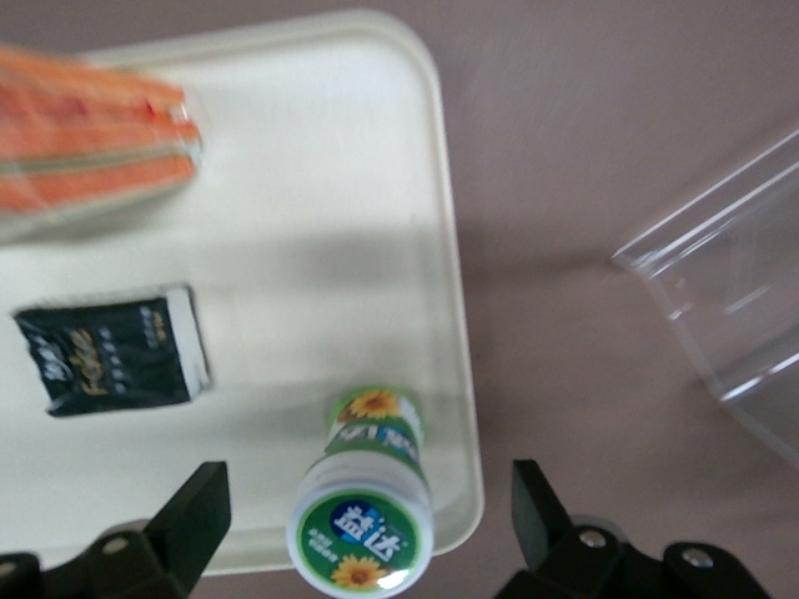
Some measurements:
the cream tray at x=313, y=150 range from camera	221 mm
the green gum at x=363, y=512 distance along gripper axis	12 mm
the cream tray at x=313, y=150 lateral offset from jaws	left: 33 mm
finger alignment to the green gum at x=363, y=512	left: 5 mm and down: 24 mm
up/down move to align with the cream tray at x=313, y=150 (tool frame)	up: 113 mm
